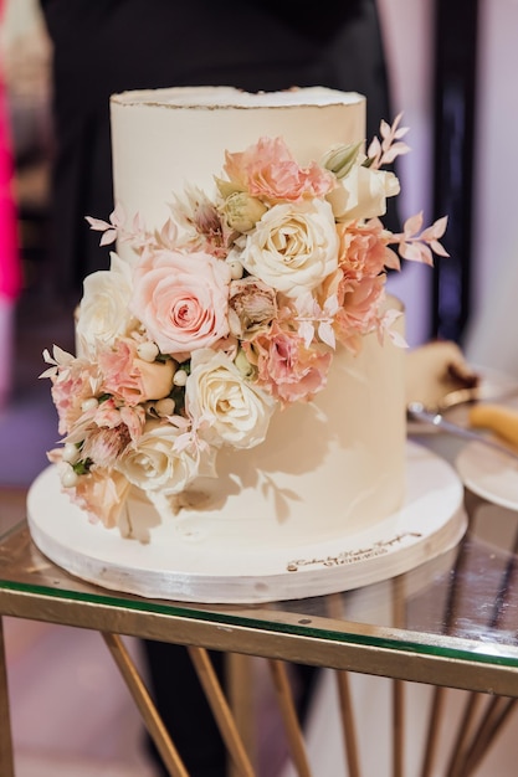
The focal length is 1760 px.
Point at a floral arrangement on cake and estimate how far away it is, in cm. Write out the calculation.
Position in the image: (225, 318)
Opposite edges: (61, 478), (404, 143)
Size in pixels = √((404 − 61)² + (478 − 143)²) = 479 px
True size ≈ 28.5 cm
Depth = focal length × true size / size in pixels = 1760 × 28.5 / 479 = 104.7 cm
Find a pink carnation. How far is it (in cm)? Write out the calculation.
Position in the image: (276, 173)
Opposite edges: (226, 160), (333, 188)
Size in pixels = √((333 − 226)² + (188 − 160)²) = 111 px
True size ≈ 6.5 cm
Depth = focal length × true size / size in pixels = 1760 × 6.5 / 111 = 103.1 cm
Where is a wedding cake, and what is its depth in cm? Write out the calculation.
Position in the image: (239, 329)
Opposite edges: (186, 597), (272, 94)
Size in pixels = √((272 − 186)² + (597 − 94)²) = 510 px
True size ≈ 30.8 cm
Depth = focal length × true size / size in pixels = 1760 × 30.8 / 510 = 106.3 cm
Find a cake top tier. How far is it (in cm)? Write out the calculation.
Position in the image: (235, 97)
Opposite edges: (113, 97), (364, 99)
Size in pixels = √((364 − 113)² + (99 − 97)²) = 251 px
True size ≈ 16.2 cm
Depth = focal length × true size / size in pixels = 1760 × 16.2 / 251 = 113.6 cm
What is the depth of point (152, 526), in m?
1.102
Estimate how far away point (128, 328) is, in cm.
105.7
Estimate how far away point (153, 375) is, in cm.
104.4
